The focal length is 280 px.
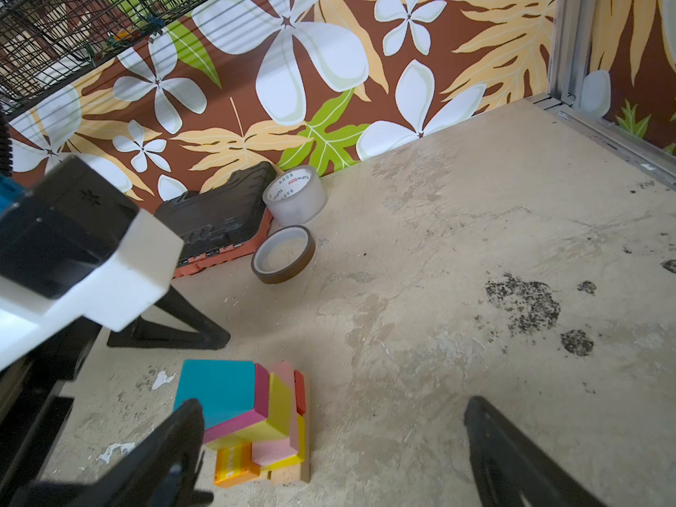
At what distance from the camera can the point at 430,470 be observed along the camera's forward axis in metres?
0.189

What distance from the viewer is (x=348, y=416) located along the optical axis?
0.753 feet

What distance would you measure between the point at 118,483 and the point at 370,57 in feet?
1.697

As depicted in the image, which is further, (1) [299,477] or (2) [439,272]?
(2) [439,272]

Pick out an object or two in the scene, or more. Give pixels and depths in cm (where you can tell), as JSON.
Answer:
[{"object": "wood block tower", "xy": [274, 417], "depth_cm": 18.3}, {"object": "tan plank", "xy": [285, 474], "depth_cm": 20.4}, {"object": "brown tape roll", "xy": [283, 254], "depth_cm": 40.7}, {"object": "clear tape roll", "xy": [295, 193]}]

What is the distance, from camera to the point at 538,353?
0.211 meters

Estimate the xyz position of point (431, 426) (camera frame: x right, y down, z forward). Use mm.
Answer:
(66, 115, 205)

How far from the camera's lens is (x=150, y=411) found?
306 millimetres

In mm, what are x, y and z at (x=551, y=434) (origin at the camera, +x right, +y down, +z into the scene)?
(132, 104, 180)

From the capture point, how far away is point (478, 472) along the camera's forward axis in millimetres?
84

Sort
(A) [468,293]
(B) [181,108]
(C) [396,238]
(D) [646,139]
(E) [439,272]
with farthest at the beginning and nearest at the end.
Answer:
(B) [181,108]
(D) [646,139]
(C) [396,238]
(E) [439,272]
(A) [468,293]

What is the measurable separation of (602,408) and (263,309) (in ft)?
1.002

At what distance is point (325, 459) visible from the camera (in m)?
0.215

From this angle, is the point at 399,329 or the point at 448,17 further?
the point at 448,17

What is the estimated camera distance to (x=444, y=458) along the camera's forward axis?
190mm

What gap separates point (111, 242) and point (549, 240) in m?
0.322

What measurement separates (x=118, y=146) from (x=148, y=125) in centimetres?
8.2

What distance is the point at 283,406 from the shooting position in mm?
199
